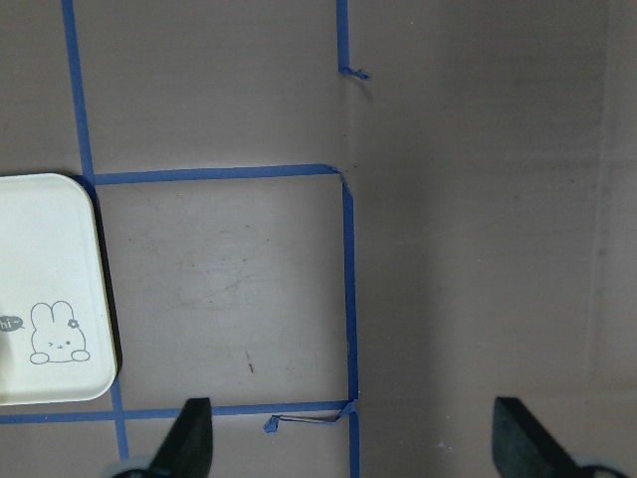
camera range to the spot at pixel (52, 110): 41.3 cm
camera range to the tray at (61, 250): 43.6 cm
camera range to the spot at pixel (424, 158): 42.7 cm
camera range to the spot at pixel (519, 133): 42.5 cm
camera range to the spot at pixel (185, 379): 46.3 cm
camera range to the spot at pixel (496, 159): 42.9 cm
